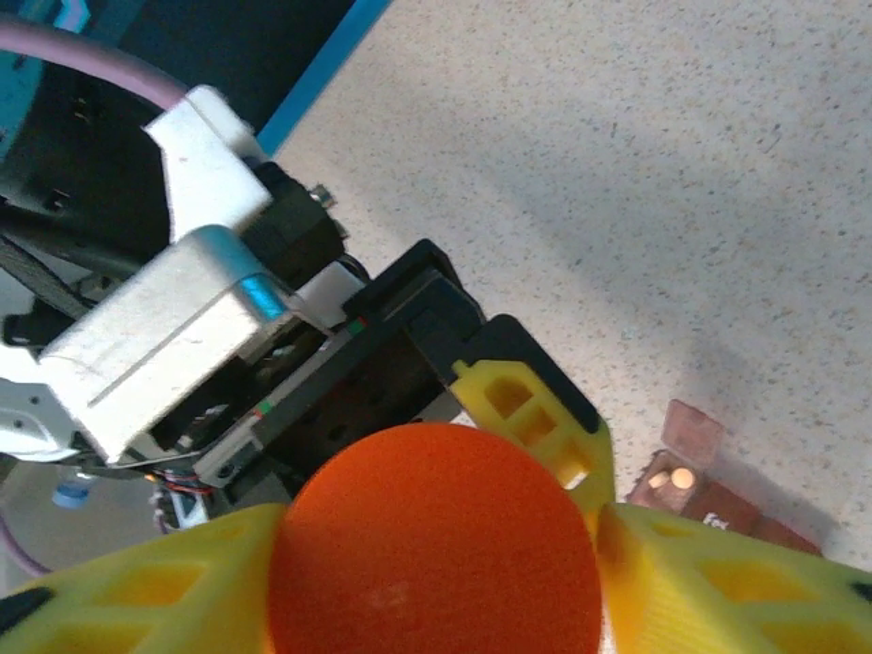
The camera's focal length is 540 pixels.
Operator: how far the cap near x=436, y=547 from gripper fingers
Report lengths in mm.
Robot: roughly 15 mm
